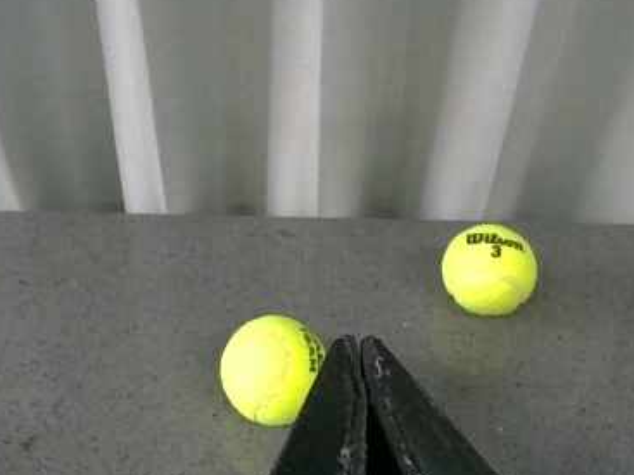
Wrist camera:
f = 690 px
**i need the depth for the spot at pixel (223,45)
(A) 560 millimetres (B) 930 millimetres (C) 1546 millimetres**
(A)

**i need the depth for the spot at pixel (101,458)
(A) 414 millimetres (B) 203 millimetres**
(A)

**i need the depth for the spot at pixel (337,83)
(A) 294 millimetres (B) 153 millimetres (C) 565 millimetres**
(C)

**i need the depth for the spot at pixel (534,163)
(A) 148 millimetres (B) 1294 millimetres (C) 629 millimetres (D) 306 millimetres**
(C)

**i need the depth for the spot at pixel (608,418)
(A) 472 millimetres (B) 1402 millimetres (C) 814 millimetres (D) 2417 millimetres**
(A)

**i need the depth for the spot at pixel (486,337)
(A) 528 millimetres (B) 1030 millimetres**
(A)

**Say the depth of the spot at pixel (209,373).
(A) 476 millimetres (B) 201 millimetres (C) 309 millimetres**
(A)

